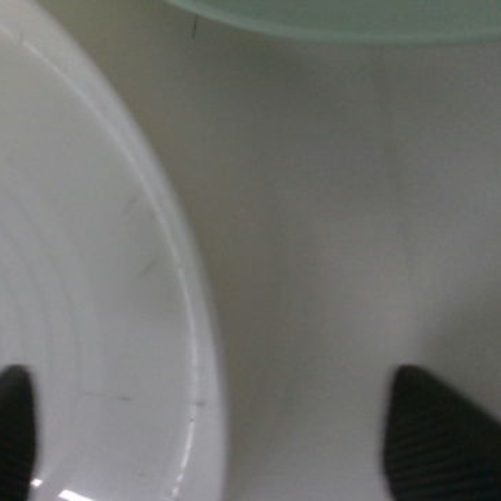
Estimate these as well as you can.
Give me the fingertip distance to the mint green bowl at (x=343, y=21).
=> 7.6 centimeters
